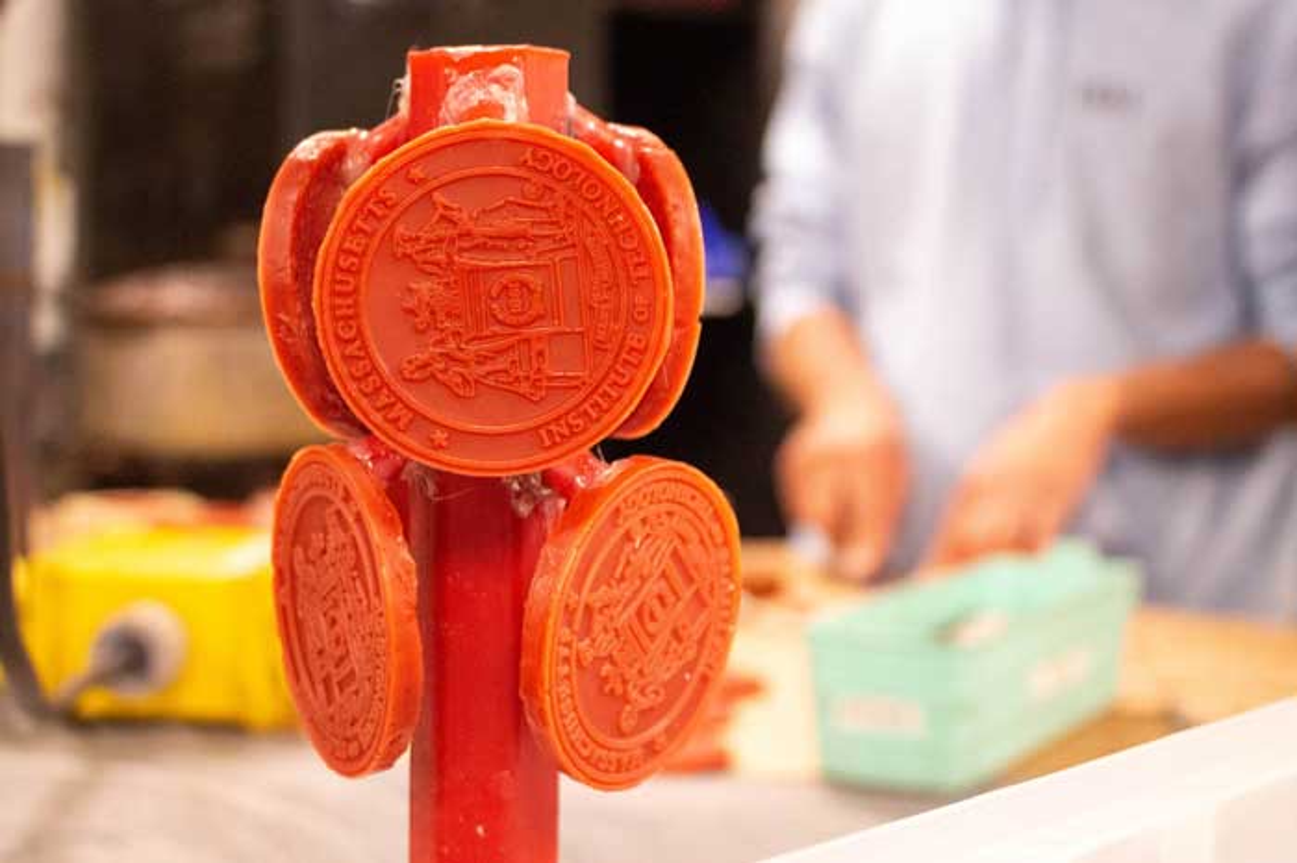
Width-wise, the yellow plastic case comes in at 0.15m.
Measured from the camera, the yellow plastic case is 1.38m away.
The actual distance between the teal storage bin at (969, 667) and the yellow plastic case at (197, 600) is close to 0.44m.
From where the picture was taken, the teal storage bin is about 1.33m away.
